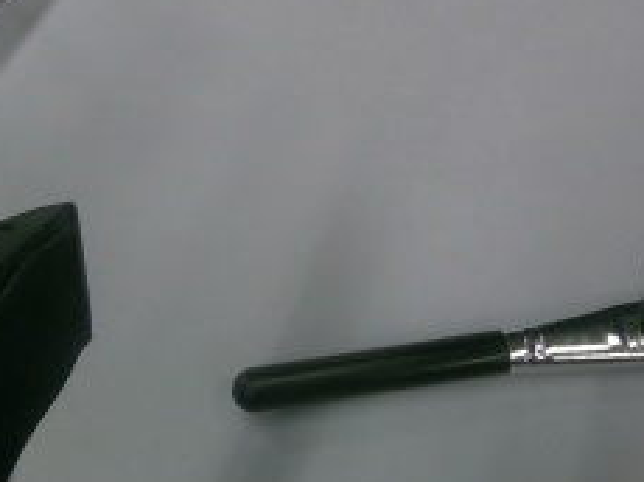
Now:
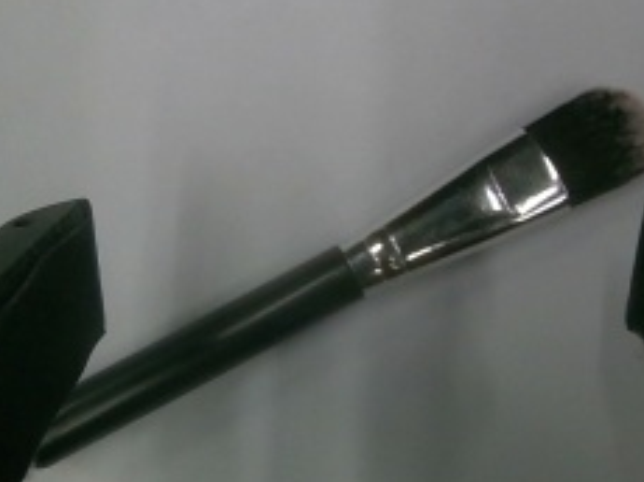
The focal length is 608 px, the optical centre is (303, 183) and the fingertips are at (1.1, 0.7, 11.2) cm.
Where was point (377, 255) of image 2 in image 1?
[528, 345]
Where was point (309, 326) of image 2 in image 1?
[464, 379]
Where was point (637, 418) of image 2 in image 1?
out of view
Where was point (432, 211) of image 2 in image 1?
[574, 327]
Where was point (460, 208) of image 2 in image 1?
[593, 332]
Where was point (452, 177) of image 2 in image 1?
[591, 310]
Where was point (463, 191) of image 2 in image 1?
[597, 321]
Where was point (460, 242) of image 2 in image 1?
[590, 356]
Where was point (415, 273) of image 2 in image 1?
[554, 367]
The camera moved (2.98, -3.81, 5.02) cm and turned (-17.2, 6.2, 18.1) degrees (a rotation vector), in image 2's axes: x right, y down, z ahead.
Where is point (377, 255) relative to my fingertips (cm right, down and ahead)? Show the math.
Match in image 1: (528, 345)
Lens distortion: small
Corrected for the turn = (528, 345) rotated by (17.2, -6.2, -18.1) degrees = (462, 96)
Parallax in y = 96 − 255 = -159 px
Pixels from centre = 96 − 183 = -87 px
Depth = (focal length × move down − pixels from centre × move ahead) / parallax = (608 × (-3.81) − (-87) × 5.02) / (-159) = (-2316.48 − (-436.74)) / (-159) = -1879.74 / (-159) = 11.8 cm
Right of the camera = (x − centre x) × depth / focal length = (377 − 303) × 11.8 / 608 = 1.4 cm
Down from the camera = (y − centre y) × depth / focal length = (255 − 183) × 11.8 / 608 = 1.4 cm
Offset = (right, down, depth) − fingertips = (1.4, 1.4, 11.8) − (1.1, 0.7, 11.2) = (0.3, 0.7, 0.6) cm
Between the fingers? yes
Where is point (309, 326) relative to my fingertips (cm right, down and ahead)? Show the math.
Match in image 1: (464, 379)
Lens distortion: small
Corrected for the turn = (464, 379) rotated by (17.2, -6.2, -18.1) degrees = (413, 145)
Parallax in y = 145 − 326 = -181 px
Pixels from centre = 145 − 183 = -38 px
Depth = (focal length × move down − pixels from centre × move ahead) / parallax = (608 × (-3.81) − (-38) × 5.02) / (-181) = (-2316.48 − (-190.76)) / (-181) = -2125.72 / (-181) = 11.7 cm
Right of the camera = (x − centre x) × depth / focal length = (309 − 303) × 11.7 / 608 = 0.1 cm
Down from the camera = (y − centre y) × depth / focal length = (326 − 183) × 11.7 / 608 = 2.8 cm
Offset = (right, down, depth) − fingertips = (0.1, 2.8, 11.7) − (1.1, 0.7, 11.2) = (-1.0, 2.1, 0.5) cm
Between the fingers? no
